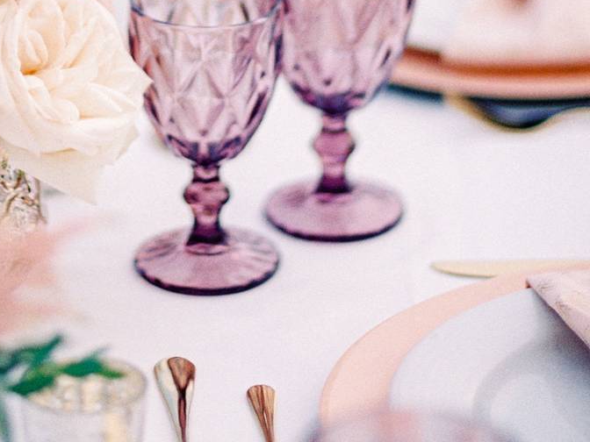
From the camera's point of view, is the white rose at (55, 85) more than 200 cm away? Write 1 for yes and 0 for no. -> 0
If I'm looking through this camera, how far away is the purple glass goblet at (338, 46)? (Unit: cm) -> Its depth is about 93.4 cm.
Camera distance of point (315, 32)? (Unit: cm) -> Point (315, 32) sits about 93.3 cm away.
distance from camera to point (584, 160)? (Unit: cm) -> Around 98.4 cm.
